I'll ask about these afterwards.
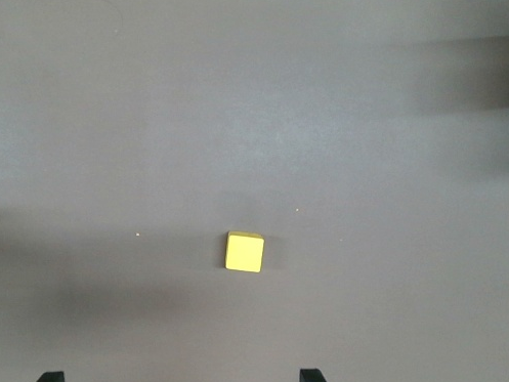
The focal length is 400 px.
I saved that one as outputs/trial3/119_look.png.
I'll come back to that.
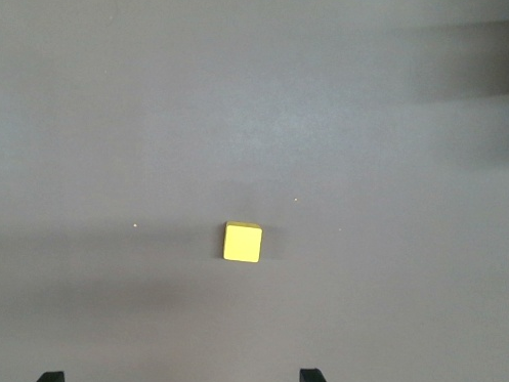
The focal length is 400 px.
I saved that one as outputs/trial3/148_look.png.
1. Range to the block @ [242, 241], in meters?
0.564
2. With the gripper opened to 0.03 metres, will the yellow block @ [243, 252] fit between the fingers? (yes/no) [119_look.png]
No
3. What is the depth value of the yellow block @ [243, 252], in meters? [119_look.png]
0.569
